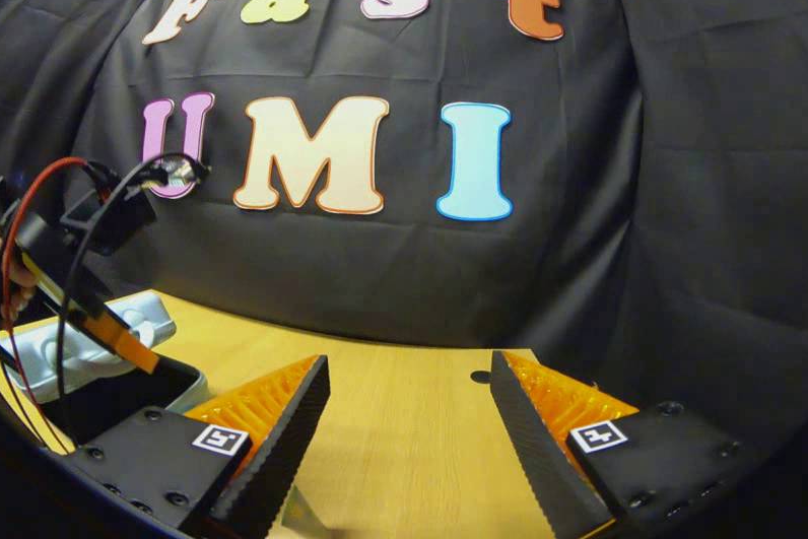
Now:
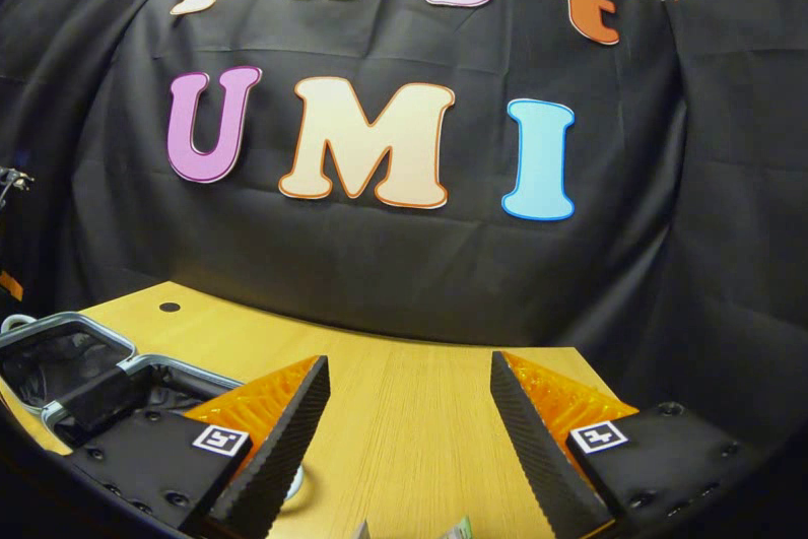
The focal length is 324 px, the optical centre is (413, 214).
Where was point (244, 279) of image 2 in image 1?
[211, 285]
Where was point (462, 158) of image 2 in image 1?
[397, 165]
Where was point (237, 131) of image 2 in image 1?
[196, 151]
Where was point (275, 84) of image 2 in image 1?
[229, 106]
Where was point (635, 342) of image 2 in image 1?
[604, 342]
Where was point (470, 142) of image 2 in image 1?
[405, 149]
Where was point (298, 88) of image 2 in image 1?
[249, 109]
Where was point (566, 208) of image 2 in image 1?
[504, 207]
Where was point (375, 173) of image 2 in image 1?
[316, 183]
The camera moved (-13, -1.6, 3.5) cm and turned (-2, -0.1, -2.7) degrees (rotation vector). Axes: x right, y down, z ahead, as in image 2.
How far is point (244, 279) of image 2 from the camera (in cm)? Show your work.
Match in image 1: (211, 285)
Lens distortion: too large to triangulate
Estimated depth ≈ 67.0 cm
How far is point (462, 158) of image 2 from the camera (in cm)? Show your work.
Match in image 1: (397, 165)
Lens distortion: too large to triangulate
Estimated depth ≈ 66.0 cm
